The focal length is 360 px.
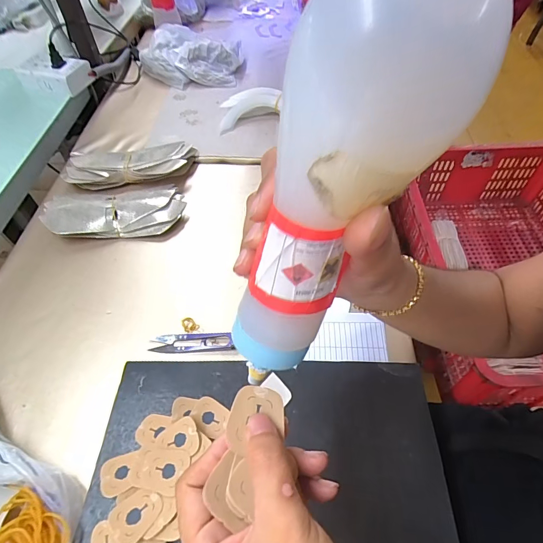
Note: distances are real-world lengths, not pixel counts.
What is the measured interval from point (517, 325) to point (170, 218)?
42.3cm

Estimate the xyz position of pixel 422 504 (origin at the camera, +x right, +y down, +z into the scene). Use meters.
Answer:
(0.125, 0.194, 0.301)

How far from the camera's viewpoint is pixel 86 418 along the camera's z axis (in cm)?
37.4

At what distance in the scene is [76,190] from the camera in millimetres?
556

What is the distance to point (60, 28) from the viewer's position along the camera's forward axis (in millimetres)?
667

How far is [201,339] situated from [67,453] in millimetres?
166

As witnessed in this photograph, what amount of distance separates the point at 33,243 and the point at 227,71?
50.9 cm

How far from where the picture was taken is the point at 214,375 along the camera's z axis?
368 mm

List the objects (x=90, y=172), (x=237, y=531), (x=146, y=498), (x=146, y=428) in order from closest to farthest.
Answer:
(x=237, y=531) → (x=146, y=498) → (x=146, y=428) → (x=90, y=172)

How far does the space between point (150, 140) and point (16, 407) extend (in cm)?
46.4

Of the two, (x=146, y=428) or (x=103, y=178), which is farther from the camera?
(x=103, y=178)

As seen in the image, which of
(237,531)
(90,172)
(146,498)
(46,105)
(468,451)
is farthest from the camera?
(46,105)

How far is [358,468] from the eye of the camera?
12.55 inches

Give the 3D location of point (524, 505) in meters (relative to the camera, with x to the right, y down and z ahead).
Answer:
(0.223, 0.207, 0.320)

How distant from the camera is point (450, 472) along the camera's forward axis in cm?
38.8

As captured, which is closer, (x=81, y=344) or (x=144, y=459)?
(x=144, y=459)

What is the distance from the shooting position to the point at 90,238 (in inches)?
19.73

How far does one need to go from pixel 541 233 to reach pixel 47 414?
3.640 ft

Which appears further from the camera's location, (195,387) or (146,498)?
(195,387)

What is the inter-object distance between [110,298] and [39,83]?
1.613 feet

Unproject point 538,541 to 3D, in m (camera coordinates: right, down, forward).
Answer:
(0.221, 0.223, 0.299)

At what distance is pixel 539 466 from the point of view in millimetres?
335

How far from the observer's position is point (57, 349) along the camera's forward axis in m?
0.413
